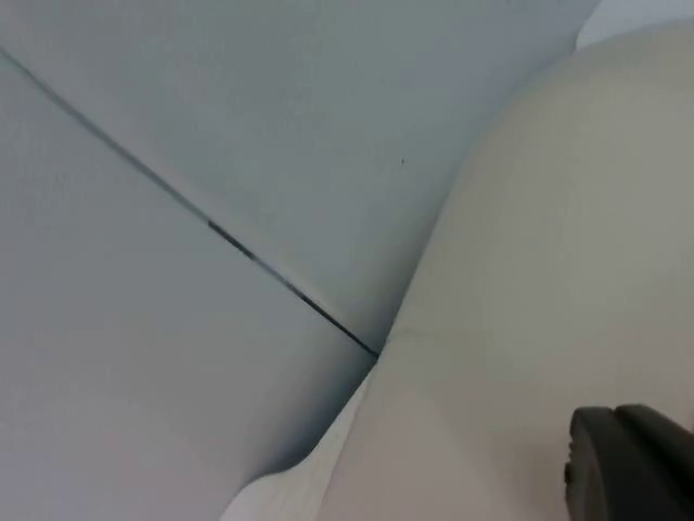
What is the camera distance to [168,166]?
0.333 meters

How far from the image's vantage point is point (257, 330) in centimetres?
42.7

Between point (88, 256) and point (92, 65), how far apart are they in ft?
0.294

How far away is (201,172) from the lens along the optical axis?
34.8 centimetres

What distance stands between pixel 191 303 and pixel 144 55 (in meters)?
0.139

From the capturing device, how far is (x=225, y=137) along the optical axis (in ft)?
1.145

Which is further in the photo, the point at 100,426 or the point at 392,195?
the point at 392,195

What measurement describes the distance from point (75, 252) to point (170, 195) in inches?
2.12

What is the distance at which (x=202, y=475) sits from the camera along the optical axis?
45.2cm

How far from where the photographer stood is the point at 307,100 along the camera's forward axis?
37.7cm

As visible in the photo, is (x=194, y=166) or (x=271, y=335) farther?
(x=271, y=335)

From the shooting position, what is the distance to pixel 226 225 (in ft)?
1.227

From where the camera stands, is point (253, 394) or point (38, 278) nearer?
point (38, 278)

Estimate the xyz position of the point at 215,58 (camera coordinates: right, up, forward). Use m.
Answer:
(-0.066, 0.104, 0.326)

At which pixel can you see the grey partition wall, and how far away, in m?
(218, 130), 0.345 m

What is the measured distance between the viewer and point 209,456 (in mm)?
448

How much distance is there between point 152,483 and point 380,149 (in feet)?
0.845

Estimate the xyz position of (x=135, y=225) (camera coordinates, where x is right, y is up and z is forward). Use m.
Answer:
(-0.108, 0.024, 0.333)
